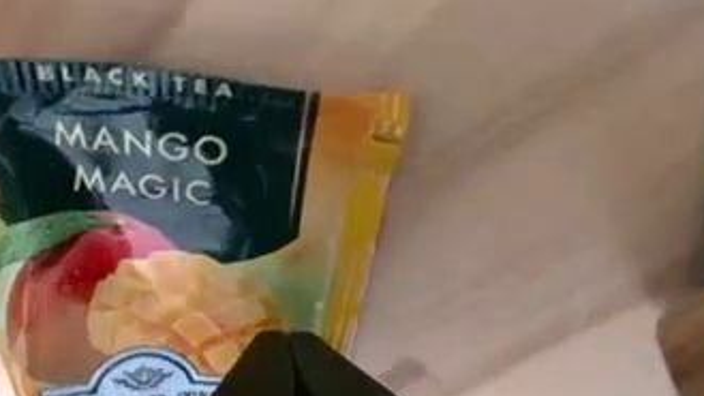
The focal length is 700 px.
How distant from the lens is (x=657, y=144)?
0.290 feet

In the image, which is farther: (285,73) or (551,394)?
(551,394)

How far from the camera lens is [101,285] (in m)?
0.10

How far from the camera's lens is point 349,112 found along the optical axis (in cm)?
8.5

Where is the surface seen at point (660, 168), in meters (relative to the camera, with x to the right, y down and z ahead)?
(0.036, -0.003, 0.090)

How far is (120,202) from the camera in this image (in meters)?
0.09

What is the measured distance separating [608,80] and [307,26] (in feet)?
0.11

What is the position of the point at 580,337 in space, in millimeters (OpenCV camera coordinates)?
(32, 20, 106)

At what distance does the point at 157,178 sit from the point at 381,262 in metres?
0.03

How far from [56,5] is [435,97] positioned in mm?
47

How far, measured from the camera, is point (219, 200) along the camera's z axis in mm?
91

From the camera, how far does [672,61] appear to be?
8.3 cm

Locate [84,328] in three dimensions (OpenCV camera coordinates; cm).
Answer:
(-4.2, 2.0, 10.2)

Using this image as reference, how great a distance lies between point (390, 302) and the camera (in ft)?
0.34

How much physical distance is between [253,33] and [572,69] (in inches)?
1.42

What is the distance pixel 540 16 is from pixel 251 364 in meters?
0.05

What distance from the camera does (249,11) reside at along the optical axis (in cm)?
8.1

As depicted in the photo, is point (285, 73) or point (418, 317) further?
point (418, 317)

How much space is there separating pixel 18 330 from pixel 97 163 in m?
0.04

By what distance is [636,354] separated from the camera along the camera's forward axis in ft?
0.35

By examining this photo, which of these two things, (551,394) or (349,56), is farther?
(551,394)
